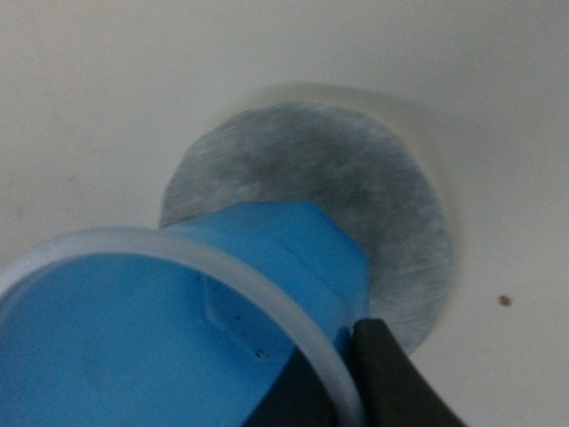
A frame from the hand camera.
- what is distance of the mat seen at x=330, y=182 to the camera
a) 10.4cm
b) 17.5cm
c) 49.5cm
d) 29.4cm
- b
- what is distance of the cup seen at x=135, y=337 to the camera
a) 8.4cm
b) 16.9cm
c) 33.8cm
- b
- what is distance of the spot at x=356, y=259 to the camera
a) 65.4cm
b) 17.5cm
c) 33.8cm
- b
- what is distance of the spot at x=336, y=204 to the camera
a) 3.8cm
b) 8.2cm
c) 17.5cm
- c
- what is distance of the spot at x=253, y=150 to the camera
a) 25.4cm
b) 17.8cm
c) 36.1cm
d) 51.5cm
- b
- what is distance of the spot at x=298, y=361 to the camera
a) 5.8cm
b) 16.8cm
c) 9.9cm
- c
